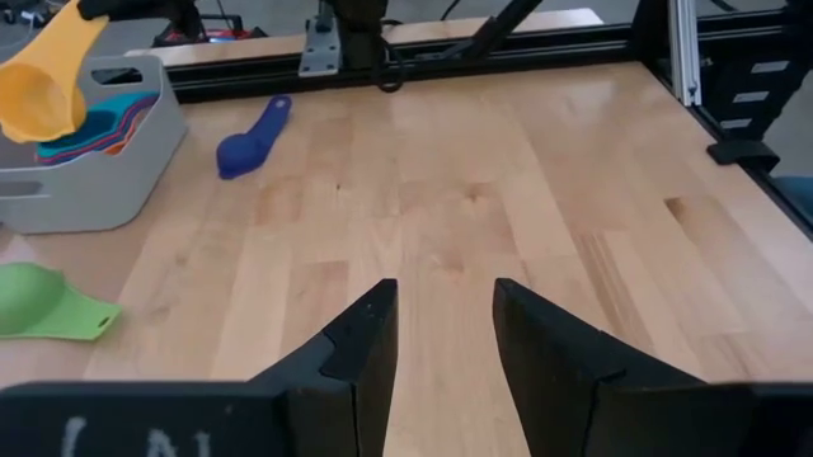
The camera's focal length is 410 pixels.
### To extend this photo's scene beyond the green measuring cup, continuing away from the gripper, should I add canvas on the right or left edge?
A: left B: right
A

### If I poke the light grey basket at x=85, y=194 on its left side, will it slide toward the centre of the photo?
A: no B: yes
B

### Of left or right, which half of the picture contains the part of the light grey basket at x=85, y=194?
A: left B: right
A

### If the green measuring cup is the target, which direction of camera turn would correct the aim, left or right?
A: left B: right
A

